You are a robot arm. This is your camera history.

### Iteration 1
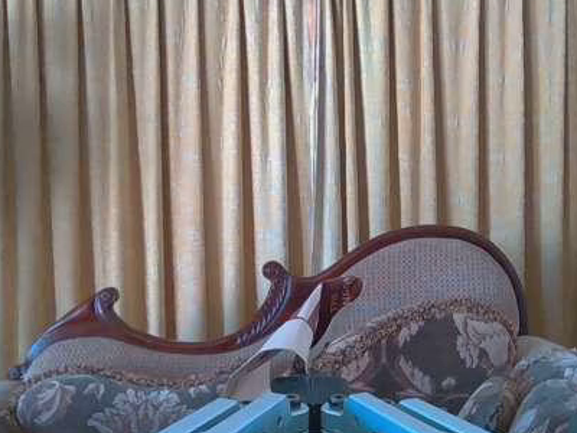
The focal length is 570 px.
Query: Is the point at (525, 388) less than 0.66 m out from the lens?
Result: no
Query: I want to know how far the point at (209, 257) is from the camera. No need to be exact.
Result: 2.4 m
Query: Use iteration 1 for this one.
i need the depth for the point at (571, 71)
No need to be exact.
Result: 2.4 m

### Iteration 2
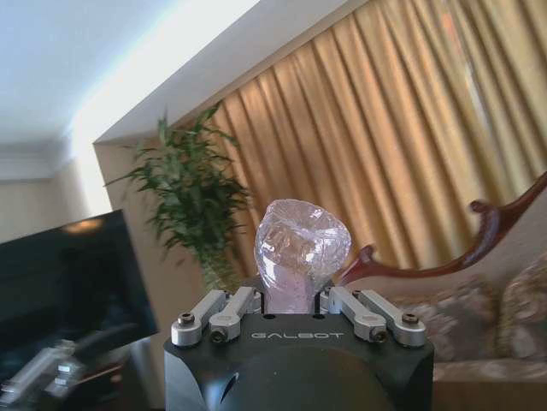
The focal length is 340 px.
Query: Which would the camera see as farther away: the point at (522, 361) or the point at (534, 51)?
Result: the point at (534, 51)
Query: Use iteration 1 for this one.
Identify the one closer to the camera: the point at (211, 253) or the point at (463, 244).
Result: the point at (463, 244)
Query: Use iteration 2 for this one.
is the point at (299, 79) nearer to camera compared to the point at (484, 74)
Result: no
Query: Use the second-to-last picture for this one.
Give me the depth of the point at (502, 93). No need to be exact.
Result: 2.4 m
